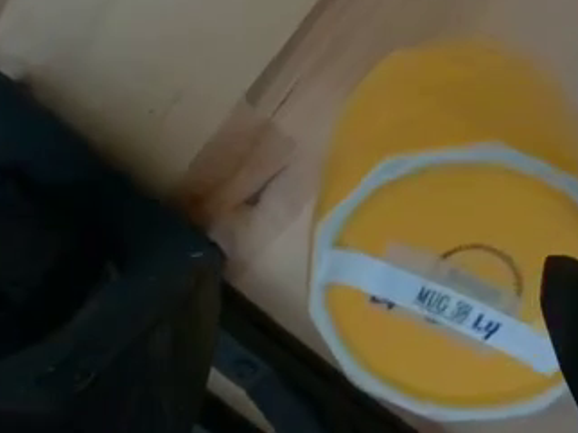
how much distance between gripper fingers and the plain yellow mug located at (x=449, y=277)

26 millimeters

